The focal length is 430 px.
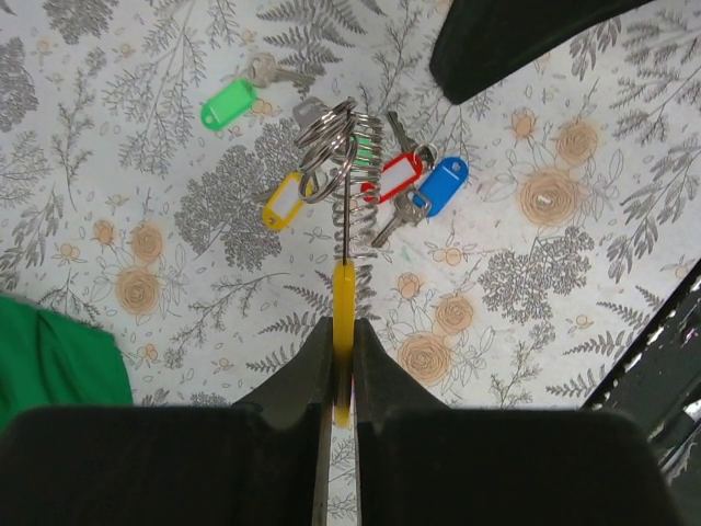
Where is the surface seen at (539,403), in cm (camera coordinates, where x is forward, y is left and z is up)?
(31.2, -13.7, -10.0)

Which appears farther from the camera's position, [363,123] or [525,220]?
[525,220]

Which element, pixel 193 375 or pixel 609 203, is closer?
pixel 609 203

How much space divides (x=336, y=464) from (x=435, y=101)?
28.6cm

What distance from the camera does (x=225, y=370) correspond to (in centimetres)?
34.3

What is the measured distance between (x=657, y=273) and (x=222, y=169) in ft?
1.06

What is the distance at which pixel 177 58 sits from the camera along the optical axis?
323mm

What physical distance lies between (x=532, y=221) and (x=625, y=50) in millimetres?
127

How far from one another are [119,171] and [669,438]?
46.0 cm

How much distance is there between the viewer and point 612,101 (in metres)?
0.29

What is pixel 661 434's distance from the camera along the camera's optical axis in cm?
30.2

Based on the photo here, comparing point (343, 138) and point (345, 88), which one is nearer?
point (343, 138)

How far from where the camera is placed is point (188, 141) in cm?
32.9

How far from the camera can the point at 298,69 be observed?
1.024 ft

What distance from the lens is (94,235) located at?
34.7 cm

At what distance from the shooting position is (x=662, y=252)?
29.1 cm

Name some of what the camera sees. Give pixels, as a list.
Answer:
- keyring (401,175)

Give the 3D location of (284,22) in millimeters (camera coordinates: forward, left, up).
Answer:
(310, 51, 180)
